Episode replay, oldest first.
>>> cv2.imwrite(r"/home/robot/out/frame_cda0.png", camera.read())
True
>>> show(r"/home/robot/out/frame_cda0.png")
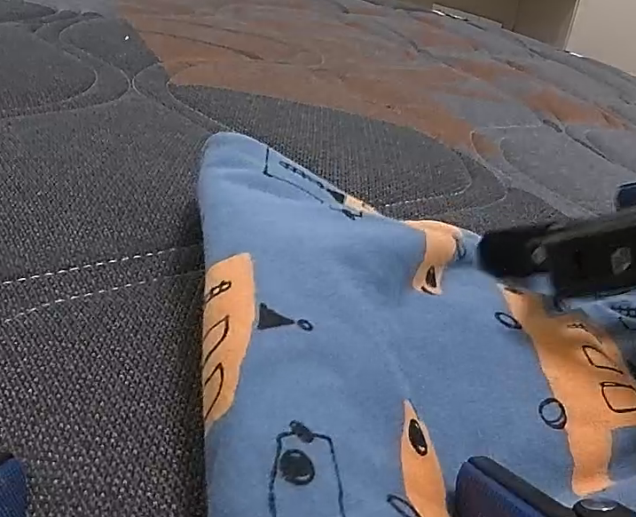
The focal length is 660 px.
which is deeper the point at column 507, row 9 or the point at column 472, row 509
The point at column 507, row 9
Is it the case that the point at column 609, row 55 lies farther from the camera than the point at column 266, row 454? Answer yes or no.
Yes
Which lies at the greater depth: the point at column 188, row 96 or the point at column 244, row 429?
The point at column 188, row 96
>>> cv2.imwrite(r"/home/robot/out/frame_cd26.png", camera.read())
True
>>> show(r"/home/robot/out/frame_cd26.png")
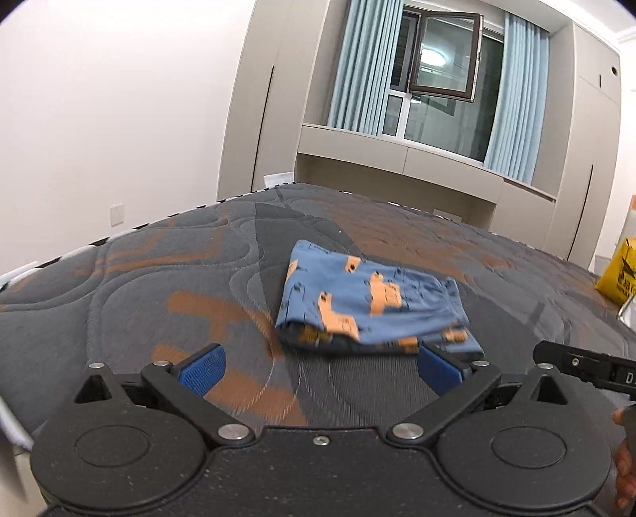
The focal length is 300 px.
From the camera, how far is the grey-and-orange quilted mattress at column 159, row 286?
29.6 centimetres
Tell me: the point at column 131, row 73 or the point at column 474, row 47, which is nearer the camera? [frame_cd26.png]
The point at column 131, row 73
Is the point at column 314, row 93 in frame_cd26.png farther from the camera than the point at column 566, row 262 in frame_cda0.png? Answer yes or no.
Yes
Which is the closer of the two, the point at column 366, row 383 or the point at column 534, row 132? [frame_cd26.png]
The point at column 366, row 383
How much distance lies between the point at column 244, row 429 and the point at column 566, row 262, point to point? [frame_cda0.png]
12.0 centimetres
